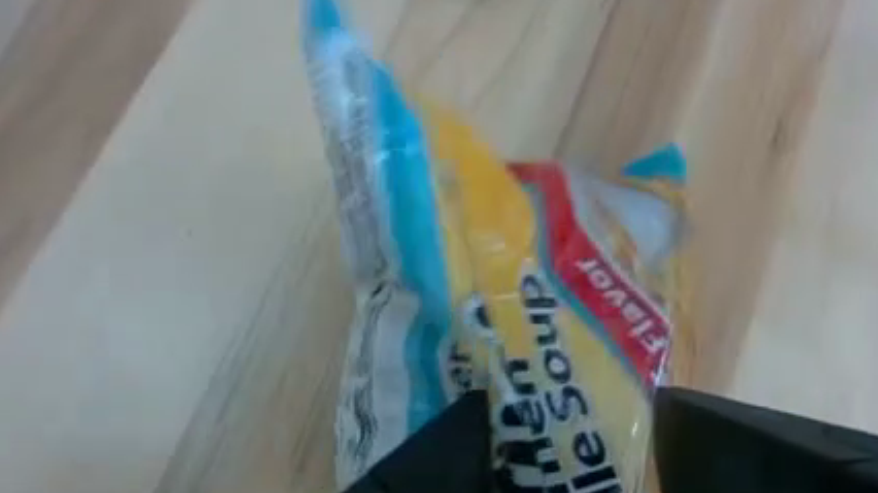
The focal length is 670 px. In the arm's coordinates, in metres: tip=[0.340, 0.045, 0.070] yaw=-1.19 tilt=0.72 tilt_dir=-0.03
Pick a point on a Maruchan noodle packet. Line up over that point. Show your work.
Maruchan noodle packet: pixel (505, 281)
Spot straight below the gripper: (572, 422)
Offset right in the image ≈ -0.015 m
Offset up in the image ≈ 0.020 m
Image right, in the arm's axes = (cos(yaw), sin(yaw)) = (cos(-1.19), sin(-1.19)) = (0.372, -0.928)
Image up, in the arm's axes = (-sin(yaw), cos(yaw)) = (0.928, 0.372)
Move = offset right × image right + offset up × image up = -0.015 × (0.372, -0.928) + 0.020 × (0.928, 0.372) = (0.013, 0.021) m
Target = tip + move = (0.340, 0.045) + (0.013, 0.021) = (0.353, 0.066) m
Length of the move = √(0.013² + 0.021²) = 0.025 m
Lined up already (within 0.02 m)? 0.025 ≥ 0.02, so no
